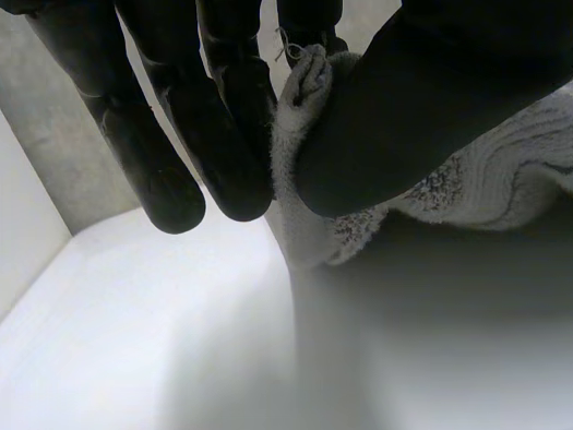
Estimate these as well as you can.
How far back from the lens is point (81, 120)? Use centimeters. Roughly 60.1 centimeters from the viewpoint.
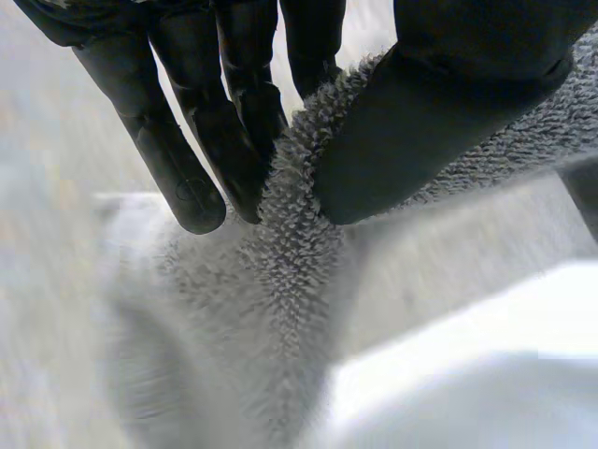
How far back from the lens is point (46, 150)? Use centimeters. Roughly 55.6 centimeters from the viewpoint.
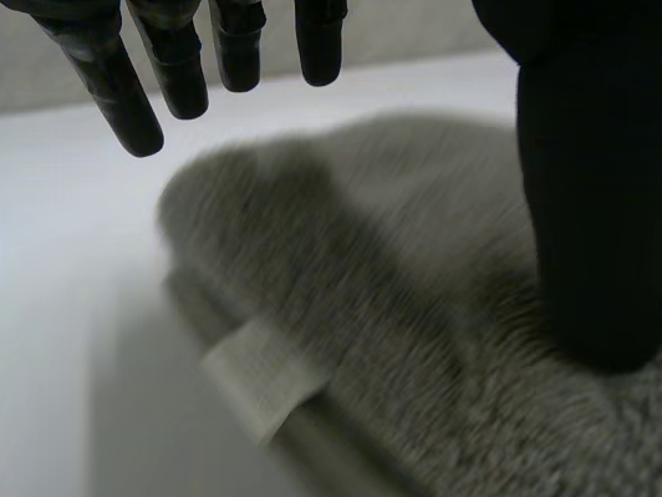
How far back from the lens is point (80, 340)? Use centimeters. Roughly 29.9 centimeters from the viewpoint.
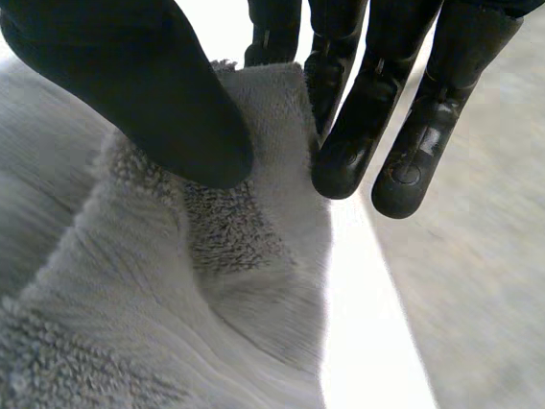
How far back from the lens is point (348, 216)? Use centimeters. Roughly 65.6 centimeters from the viewpoint.
